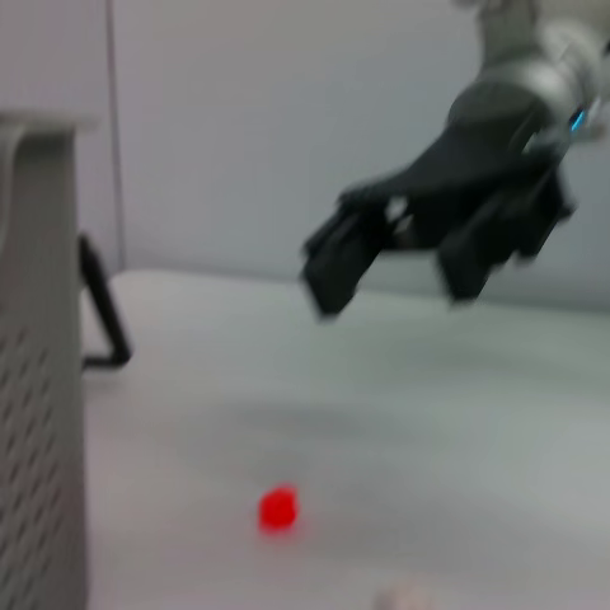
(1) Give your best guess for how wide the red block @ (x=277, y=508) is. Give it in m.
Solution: 0.019 m
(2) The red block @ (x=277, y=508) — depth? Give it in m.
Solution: 0.371 m
